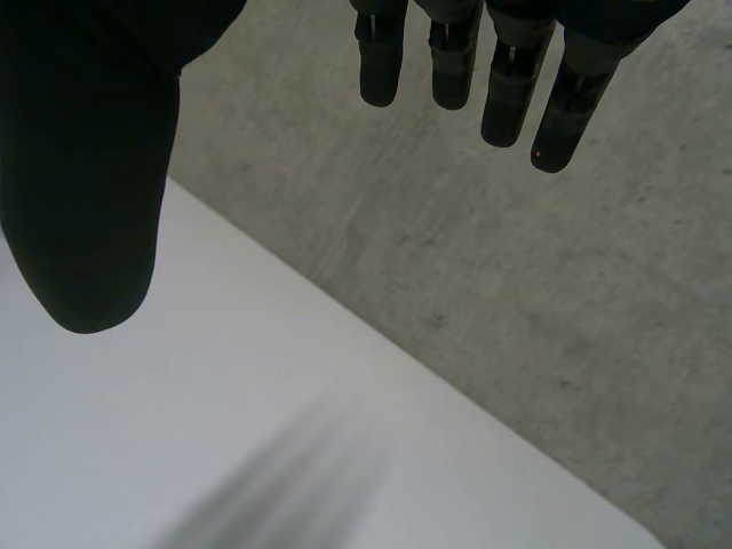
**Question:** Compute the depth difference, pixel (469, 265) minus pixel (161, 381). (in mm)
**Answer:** 274 mm behind.

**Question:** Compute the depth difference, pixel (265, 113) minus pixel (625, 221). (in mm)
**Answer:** 167 mm behind.

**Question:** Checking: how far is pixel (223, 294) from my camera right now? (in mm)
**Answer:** 585 mm from the camera.

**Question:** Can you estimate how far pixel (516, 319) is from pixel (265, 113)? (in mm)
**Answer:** I'd say 525 mm.

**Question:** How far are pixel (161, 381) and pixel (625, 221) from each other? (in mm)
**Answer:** About 587 mm apart.

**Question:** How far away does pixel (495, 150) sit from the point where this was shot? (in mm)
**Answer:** About 640 mm.

